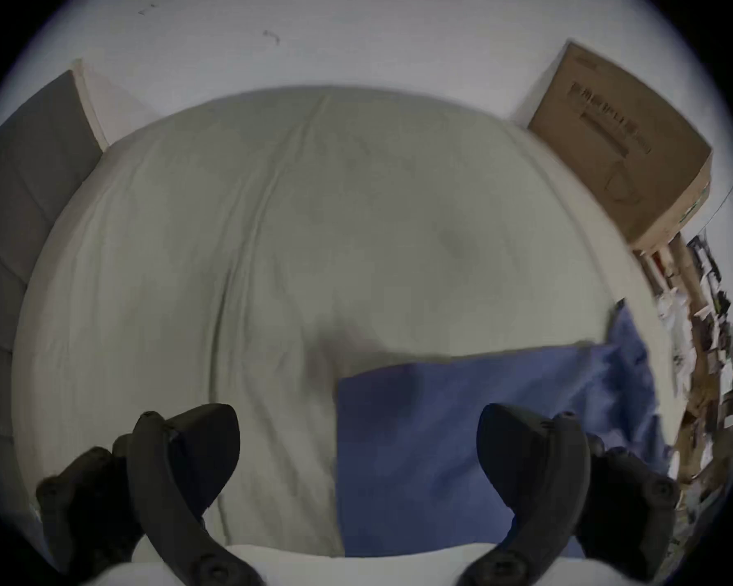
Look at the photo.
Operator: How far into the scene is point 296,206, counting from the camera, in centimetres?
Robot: 18.0 cm, roughly.
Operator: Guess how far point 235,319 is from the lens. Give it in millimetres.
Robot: Its depth is about 128 mm.
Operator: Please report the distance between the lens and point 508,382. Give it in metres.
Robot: 0.131 m or so.
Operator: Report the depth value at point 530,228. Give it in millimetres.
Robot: Depth: 222 mm.
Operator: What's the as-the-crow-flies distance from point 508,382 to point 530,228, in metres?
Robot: That's roughly 0.187 m.
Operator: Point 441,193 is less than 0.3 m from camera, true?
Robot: Yes.
